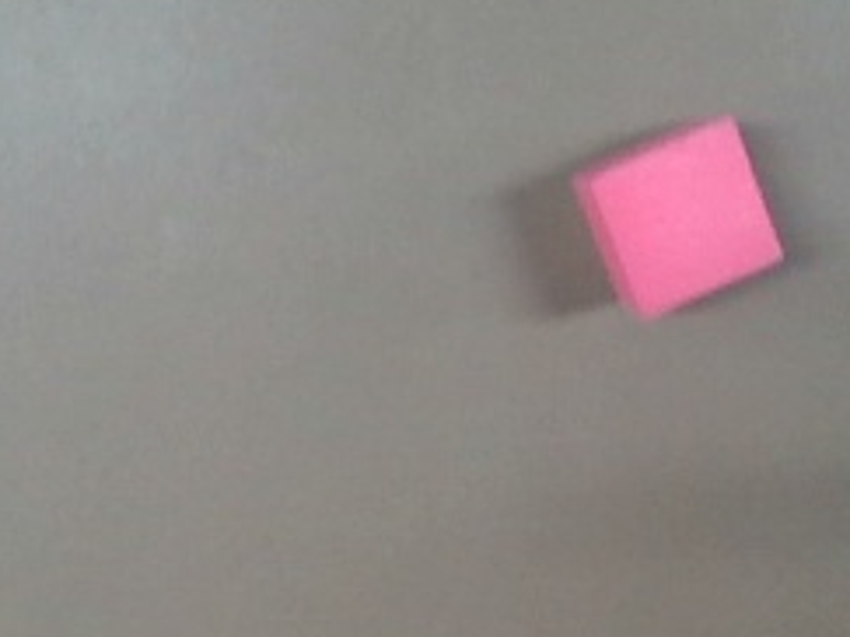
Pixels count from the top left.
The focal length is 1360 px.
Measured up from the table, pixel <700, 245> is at 2 in.
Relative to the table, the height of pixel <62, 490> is 0 in.
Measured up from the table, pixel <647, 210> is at 2 in.
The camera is 23 in above the table.
